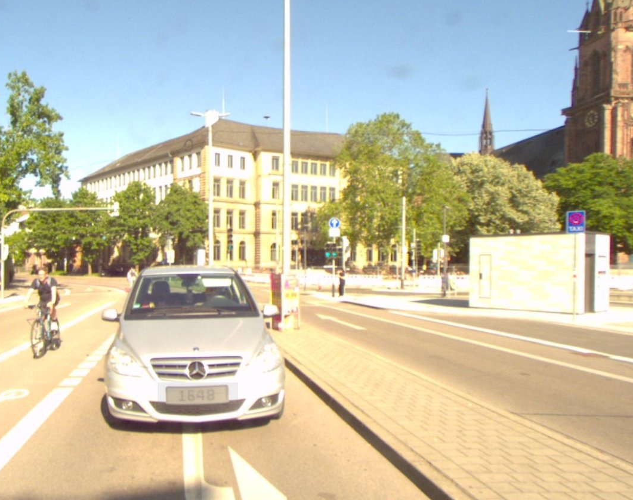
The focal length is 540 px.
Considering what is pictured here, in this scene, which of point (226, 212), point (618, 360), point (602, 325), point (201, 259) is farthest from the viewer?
point (226, 212)

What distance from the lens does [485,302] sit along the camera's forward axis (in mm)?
23146

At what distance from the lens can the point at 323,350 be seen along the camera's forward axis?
1004cm

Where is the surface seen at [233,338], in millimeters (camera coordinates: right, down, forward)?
(-879, 893, 5445)

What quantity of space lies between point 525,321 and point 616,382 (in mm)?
9728

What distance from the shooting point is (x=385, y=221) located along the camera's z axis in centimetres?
6731

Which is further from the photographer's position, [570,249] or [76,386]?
[570,249]

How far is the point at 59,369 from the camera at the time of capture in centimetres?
838

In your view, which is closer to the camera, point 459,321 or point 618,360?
point 618,360

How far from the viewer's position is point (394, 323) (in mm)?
17571

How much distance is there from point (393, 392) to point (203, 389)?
118 inches

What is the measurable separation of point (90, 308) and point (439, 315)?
1403 cm

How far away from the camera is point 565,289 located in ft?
70.4

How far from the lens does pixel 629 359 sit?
1191cm

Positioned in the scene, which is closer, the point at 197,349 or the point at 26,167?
the point at 197,349

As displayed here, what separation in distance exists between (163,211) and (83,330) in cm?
5586

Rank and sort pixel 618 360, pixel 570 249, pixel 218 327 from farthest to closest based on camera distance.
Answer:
pixel 570 249 > pixel 618 360 > pixel 218 327

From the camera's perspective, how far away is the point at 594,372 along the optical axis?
10.3 meters

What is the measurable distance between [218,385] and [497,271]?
19.6 meters

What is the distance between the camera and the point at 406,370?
9.06 metres

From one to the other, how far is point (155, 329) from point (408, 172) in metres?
64.7

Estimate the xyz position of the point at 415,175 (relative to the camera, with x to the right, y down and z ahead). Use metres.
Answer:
(10.04, -8.40, 67.18)

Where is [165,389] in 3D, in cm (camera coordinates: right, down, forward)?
(-134, 123, 455)
